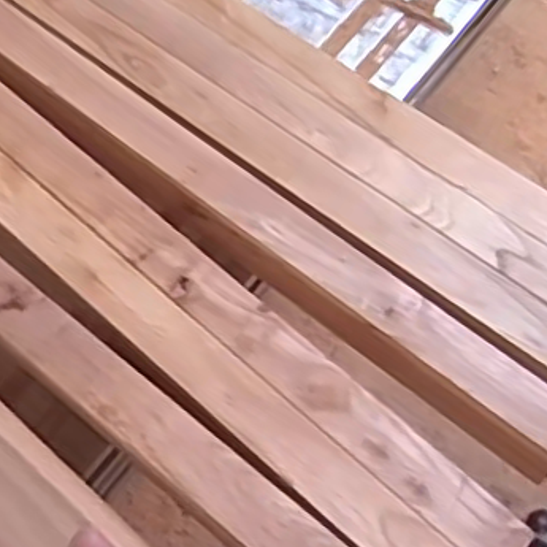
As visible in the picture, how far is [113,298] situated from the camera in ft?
1.981

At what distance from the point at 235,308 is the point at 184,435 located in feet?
0.302

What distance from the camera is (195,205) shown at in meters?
0.661

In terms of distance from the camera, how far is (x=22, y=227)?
62.3cm

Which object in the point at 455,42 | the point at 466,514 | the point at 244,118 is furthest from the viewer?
the point at 455,42

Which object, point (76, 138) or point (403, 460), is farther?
point (76, 138)

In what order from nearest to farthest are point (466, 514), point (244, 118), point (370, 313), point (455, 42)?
point (466, 514), point (370, 313), point (244, 118), point (455, 42)

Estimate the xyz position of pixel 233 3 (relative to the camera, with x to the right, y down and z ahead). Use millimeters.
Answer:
(-33, -221, 721)

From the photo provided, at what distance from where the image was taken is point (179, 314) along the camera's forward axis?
603 mm

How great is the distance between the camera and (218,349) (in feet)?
1.945

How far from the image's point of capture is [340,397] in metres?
0.580

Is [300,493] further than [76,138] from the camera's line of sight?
No

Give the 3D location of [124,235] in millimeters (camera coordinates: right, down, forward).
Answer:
(-105, -27, 625)

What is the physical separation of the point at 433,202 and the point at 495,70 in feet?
4.193

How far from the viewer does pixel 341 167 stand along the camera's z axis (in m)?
0.658

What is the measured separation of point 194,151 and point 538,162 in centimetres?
124.0

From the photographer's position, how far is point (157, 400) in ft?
1.889

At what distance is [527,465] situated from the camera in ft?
2.044

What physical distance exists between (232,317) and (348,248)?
96mm

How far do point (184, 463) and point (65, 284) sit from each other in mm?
148

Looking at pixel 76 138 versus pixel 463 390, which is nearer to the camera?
pixel 463 390

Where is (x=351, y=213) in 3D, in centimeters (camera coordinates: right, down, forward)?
(5.6, -4.4, 64.1)

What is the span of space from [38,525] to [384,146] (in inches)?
13.95
